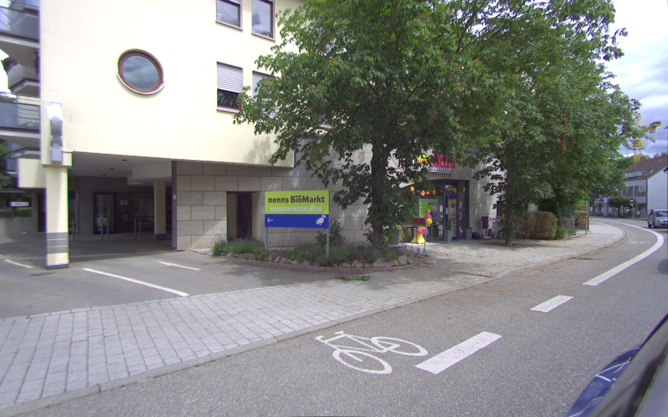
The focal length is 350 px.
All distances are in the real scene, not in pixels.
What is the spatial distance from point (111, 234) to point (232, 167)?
36.1 feet

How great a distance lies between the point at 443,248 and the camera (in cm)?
1312

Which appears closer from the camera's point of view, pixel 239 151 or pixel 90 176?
pixel 239 151

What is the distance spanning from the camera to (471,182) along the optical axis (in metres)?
17.5

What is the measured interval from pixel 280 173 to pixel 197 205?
310cm

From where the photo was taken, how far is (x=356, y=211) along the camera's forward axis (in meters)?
14.0

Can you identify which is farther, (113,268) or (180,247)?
(180,247)

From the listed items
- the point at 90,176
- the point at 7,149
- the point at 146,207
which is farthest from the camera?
the point at 146,207

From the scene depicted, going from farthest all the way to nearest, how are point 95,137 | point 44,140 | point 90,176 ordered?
point 90,176, point 95,137, point 44,140

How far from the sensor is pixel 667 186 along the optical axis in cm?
6227

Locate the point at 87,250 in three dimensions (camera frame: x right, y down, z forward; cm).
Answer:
(-903, 164, 1286)

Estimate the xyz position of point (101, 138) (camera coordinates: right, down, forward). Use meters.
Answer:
(-6.14, -1.73, 9.30)

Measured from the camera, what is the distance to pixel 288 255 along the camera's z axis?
9.85 m

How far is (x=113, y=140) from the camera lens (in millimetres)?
9482

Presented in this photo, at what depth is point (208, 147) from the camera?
36.3 ft

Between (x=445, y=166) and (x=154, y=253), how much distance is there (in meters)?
12.5

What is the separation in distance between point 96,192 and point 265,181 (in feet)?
39.8

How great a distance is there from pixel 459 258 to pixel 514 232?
27.7 feet

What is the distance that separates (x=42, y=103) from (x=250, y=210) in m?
7.67

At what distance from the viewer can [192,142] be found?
10.8m

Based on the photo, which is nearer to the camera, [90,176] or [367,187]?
[367,187]

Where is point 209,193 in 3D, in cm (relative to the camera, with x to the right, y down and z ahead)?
(-423, -37, 1219)

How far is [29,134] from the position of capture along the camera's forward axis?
1084cm
